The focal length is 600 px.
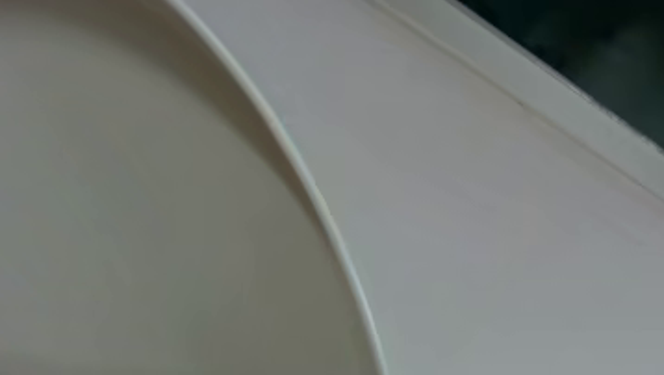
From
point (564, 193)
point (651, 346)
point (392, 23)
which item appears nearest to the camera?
point (392, 23)

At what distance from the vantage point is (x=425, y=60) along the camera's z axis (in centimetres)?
37.1

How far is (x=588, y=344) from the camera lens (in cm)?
43.6

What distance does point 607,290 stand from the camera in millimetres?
421

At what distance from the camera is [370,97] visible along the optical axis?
14.92 inches

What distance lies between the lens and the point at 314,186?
0.361 meters

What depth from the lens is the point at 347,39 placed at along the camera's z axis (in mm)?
368

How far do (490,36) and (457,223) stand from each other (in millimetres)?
125

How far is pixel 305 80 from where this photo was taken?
37.6cm

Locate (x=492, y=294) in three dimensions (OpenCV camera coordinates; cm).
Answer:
(11.6, 7.7, 42.2)

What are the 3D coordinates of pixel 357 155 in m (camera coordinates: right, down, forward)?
(0.017, -0.021, 0.390)

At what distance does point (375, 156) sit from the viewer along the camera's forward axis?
0.391 meters

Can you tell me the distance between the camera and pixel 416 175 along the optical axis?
1.295 ft

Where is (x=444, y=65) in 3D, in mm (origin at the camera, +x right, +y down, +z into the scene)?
(70, -75, 372)

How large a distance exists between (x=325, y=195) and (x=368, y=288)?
7.5cm

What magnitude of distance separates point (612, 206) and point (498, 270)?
91 mm

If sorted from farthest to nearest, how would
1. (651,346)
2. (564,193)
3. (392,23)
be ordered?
(651,346)
(564,193)
(392,23)

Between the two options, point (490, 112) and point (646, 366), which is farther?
point (646, 366)

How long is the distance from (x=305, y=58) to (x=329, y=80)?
0.064 feet

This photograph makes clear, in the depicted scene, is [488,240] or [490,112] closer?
[490,112]

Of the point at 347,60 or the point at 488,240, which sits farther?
the point at 488,240

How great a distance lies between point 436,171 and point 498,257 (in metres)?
0.078

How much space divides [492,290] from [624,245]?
10.0 cm
